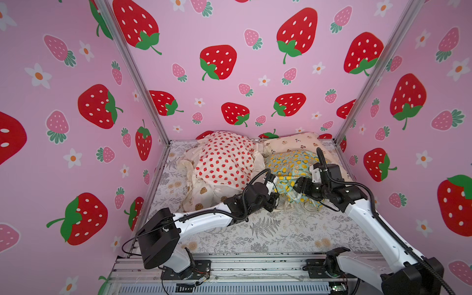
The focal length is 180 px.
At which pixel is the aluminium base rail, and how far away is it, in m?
(230, 274), 0.750 m
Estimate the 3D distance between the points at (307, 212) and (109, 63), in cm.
113.3
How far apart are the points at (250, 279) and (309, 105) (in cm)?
95.9
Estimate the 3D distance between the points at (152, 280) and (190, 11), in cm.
110.7
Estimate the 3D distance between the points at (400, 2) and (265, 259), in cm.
118.4
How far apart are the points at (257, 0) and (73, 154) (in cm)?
86.9
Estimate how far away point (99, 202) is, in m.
0.694
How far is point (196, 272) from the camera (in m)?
0.742
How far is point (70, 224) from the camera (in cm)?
58.1
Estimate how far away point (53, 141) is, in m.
0.527
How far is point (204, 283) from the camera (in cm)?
71.6
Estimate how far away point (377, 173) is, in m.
0.902
